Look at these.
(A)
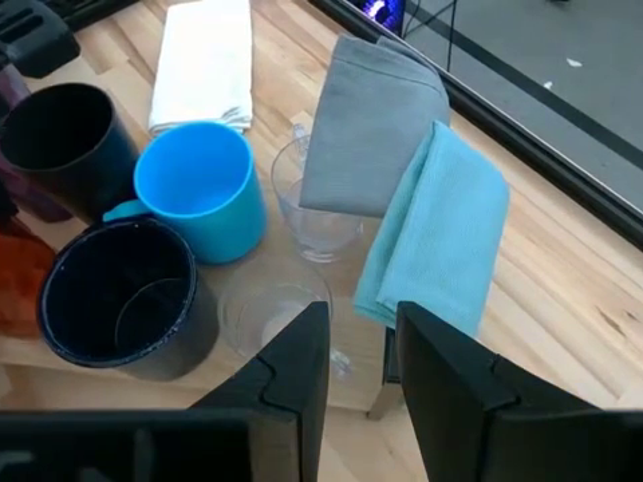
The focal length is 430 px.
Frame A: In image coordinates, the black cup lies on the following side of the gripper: left.
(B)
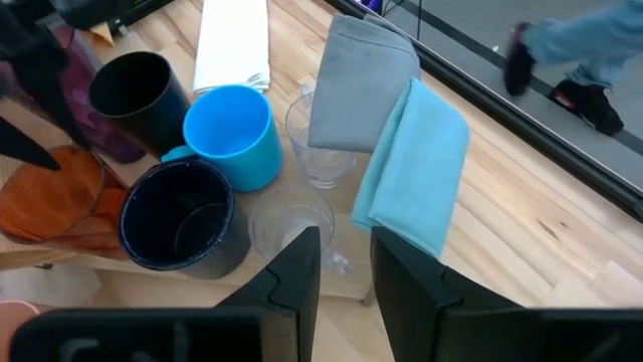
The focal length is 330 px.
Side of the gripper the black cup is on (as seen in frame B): left
